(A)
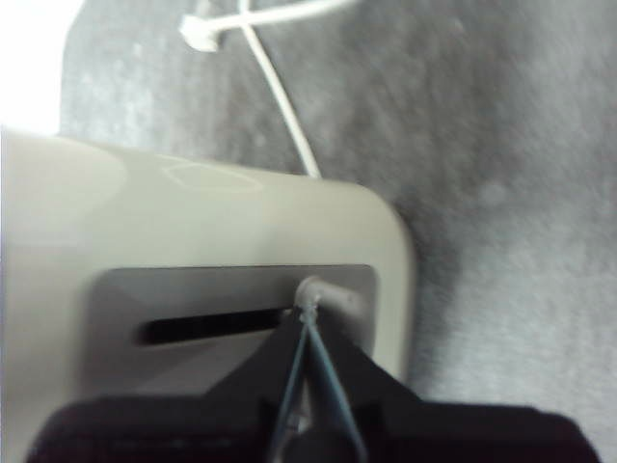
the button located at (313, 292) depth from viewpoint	5.9 in
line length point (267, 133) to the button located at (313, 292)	7.8 in
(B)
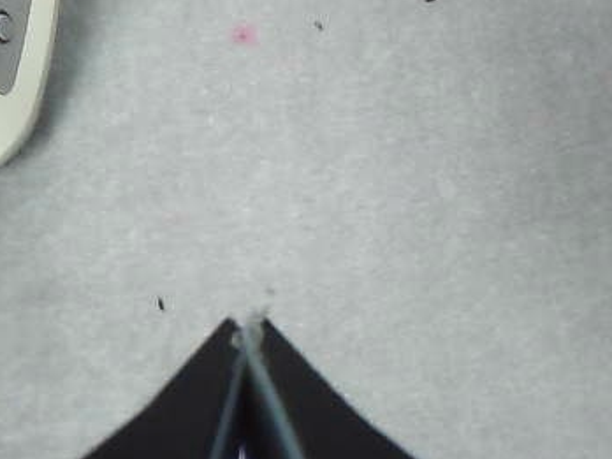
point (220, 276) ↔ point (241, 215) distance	1.1 in
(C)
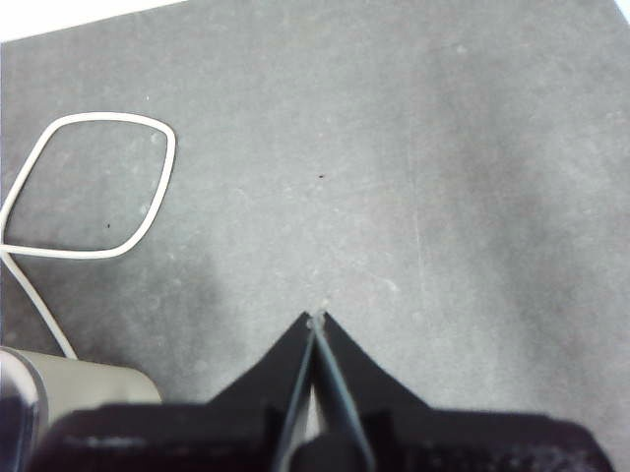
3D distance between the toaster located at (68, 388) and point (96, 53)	17.3 in
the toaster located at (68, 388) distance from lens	10.1 in
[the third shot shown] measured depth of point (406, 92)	19.3 in
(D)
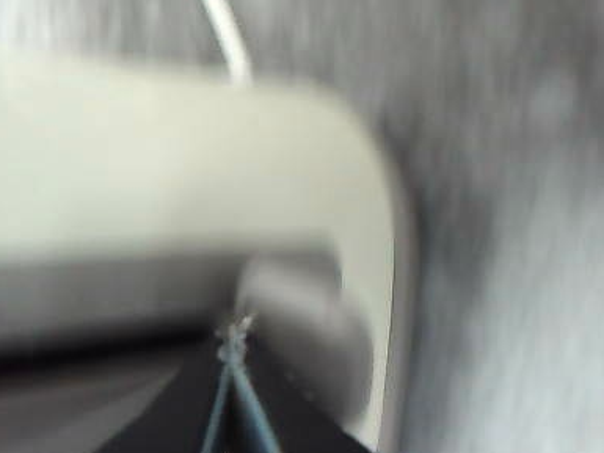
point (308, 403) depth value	4.0 in
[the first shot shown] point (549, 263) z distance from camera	6.7 in
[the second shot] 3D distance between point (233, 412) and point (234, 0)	12.1 in
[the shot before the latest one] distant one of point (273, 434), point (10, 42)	Point (10, 42)
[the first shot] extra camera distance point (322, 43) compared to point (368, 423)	8.5 in
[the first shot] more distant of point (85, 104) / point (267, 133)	Point (85, 104)
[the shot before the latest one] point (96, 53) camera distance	21.4 in
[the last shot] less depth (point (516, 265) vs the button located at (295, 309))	The button located at (295, 309)
